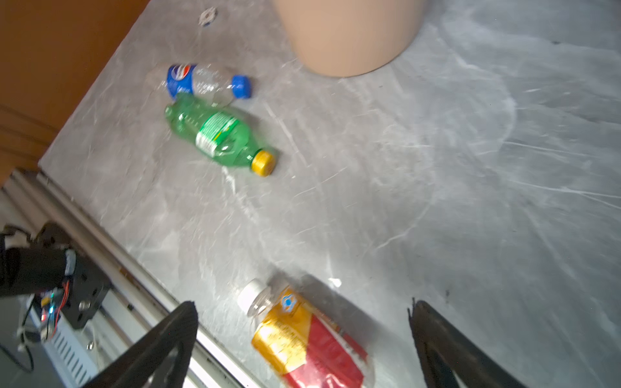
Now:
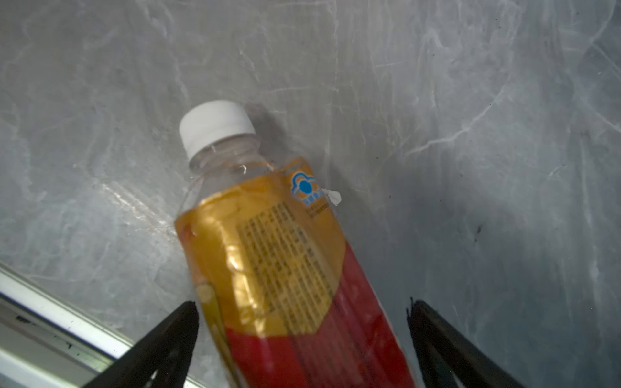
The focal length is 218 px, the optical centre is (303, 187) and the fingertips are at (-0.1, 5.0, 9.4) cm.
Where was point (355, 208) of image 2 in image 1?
[350, 287]
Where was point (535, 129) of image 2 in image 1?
[473, 212]
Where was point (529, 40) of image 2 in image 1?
[445, 159]
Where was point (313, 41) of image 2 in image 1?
[312, 205]
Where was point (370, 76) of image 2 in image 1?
[344, 213]
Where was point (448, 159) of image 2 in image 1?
[405, 247]
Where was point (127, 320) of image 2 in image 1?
[247, 357]
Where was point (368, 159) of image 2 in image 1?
[352, 257]
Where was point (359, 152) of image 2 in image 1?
[346, 254]
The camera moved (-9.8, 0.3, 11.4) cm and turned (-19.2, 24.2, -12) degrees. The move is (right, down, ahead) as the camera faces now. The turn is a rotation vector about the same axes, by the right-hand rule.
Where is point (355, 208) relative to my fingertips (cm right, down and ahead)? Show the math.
Same point in image 1: (350, 287)
Lens distortion: small
Without the rotation = (350, 287) rotated by (19.2, -24.2, 12) degrees = (243, 206)
Parallax in x = 243 - 355 = -112 px
Pixels from centre = 243 - 303 = -60 px
Depth = (focal length · move right - pixels from centre · move ahead) / parallax = (218 · (-9.8) - (-60) · 11.4) / (-112) = (-2136.4 - (-684)) / (-112) = -1452.4 / (-112) = 13.0 cm
Right of the camera = (x - centre x) · depth / focal length = (355 - 303) · 13.0 / 218 = 3.1 cm
Down from the camera = (y - centre y) · depth / focal length = (208 - 187) · 13.0 / 218 = 1.3 cm
Offset = (right, down, depth) - fingertips = (3.1, 1.3, 13.0) - (-0.1, 5.0, 9.4) = (3.2, -3.7, 3.6) cm
Between the fingers? no
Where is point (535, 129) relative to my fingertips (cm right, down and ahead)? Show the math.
Same point in image 1: (473, 212)
Lens distortion: small
Without the rotation = (473, 212) rotated by (19.2, -24.2, 12) degrees = (356, 160)
Parallax in x = 356 - 535 = -179 px
Pixels from centre = 356 - 303 = 53 px
Depth = (focal length · move right - pixels from centre · move ahead) / parallax = (218 · (-9.8) - 53 · 11.4) / (-179) = (-2136.4 - 604.2) / (-179) = -2740.6 / (-179) = 15.3 cm
Right of the camera ≈ 16.4 cm
Down from the camera ≈ -3.8 cm
Offset = (right, down, depth) - fingertips = (16.4, -3.8, 15.3) - (-0.1, 5.0, 9.4) = (16.5, -8.8, 5.9) cm
Between the fingers? no
